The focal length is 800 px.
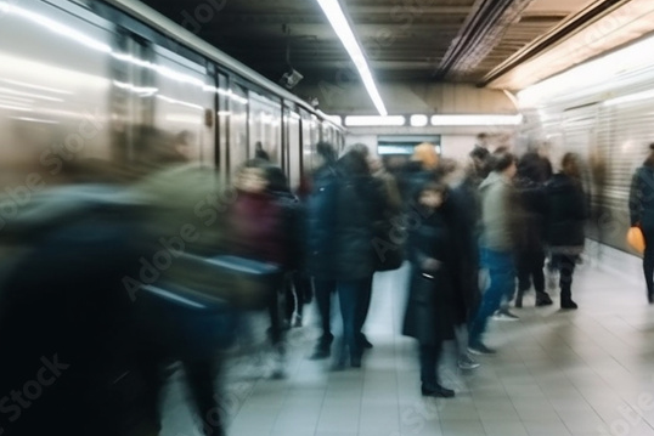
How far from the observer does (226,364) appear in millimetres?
5402

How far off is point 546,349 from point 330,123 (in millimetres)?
13428

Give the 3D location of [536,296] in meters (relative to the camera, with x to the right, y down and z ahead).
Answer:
(2.61, 0.99, 10.01)

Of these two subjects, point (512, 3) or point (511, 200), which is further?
point (512, 3)

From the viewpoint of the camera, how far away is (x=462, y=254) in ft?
19.1

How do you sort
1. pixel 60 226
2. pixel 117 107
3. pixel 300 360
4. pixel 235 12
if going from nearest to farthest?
pixel 60 226 → pixel 117 107 → pixel 300 360 → pixel 235 12

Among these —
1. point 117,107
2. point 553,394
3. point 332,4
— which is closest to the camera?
point 117,107

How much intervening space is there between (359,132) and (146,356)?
2480cm

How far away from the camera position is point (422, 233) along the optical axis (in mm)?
5798

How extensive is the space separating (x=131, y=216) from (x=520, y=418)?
3.96 m

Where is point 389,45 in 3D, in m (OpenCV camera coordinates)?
(1.34, -3.71, 17.21)

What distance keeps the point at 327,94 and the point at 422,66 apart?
4.57 m

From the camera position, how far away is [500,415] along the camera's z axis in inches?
221

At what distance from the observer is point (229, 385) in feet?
20.8

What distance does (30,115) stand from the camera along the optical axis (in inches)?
160

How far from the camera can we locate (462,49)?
17174mm

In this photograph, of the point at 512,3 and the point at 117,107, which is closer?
the point at 117,107

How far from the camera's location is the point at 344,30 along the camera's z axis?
12.4m

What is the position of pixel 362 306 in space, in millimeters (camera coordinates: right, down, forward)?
(308, 769, 6902)

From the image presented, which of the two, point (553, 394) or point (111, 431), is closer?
point (111, 431)

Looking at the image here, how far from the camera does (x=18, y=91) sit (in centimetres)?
393

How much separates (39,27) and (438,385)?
3.81 m

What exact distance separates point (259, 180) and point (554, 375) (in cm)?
294
